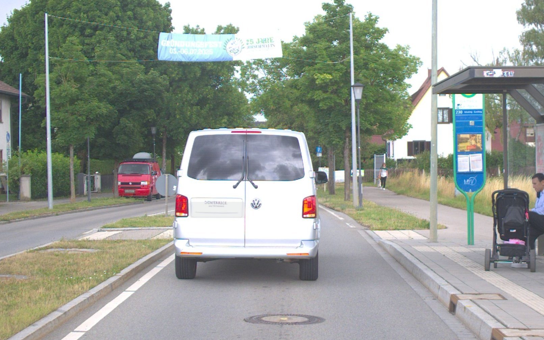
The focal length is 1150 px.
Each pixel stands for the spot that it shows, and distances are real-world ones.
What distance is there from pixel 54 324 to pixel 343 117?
3574 cm

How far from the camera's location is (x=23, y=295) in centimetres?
1269

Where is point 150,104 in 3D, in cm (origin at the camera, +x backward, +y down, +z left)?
(-5043, -283, 530)

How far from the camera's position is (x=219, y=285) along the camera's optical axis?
14301 mm

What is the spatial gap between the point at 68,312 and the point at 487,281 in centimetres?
520

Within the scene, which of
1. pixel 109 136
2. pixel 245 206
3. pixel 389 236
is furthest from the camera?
pixel 109 136

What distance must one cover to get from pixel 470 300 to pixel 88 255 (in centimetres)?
836

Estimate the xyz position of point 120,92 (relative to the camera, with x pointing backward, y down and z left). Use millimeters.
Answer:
(-46380, -3086, 6088)

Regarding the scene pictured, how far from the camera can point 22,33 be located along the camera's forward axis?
234ft

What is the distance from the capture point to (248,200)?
45.8 feet

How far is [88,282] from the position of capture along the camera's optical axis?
13932 millimetres

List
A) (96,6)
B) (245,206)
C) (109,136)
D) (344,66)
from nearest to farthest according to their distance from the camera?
(245,206), (344,66), (109,136), (96,6)

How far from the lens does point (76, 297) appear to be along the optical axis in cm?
1221

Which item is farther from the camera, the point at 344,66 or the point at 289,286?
the point at 344,66

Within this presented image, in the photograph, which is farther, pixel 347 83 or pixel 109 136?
pixel 109 136

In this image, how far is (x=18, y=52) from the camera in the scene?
71.9 meters

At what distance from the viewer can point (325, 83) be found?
44.8 metres

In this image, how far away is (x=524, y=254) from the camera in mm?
14813

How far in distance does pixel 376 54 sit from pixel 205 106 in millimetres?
24526

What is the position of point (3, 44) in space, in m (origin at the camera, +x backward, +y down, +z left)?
(-71.92, -7.73, 16.69)

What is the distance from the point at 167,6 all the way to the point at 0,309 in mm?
60030

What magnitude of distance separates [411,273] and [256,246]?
3.23m
